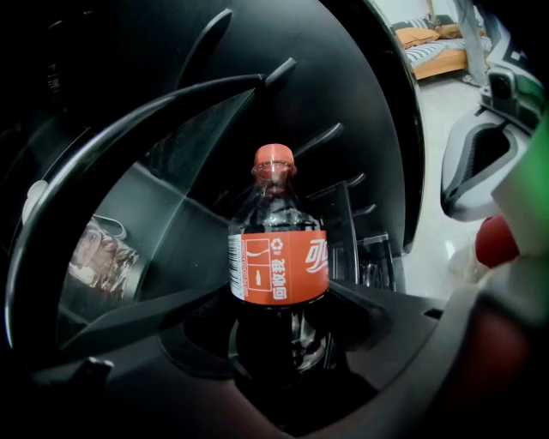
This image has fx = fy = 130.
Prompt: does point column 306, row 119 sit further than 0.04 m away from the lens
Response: Yes

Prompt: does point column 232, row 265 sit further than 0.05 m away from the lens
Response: Yes

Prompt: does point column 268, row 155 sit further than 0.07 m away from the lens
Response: Yes

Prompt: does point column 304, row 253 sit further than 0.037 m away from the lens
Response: Yes

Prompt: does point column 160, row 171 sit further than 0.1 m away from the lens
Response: Yes

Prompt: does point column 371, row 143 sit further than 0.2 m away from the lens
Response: No

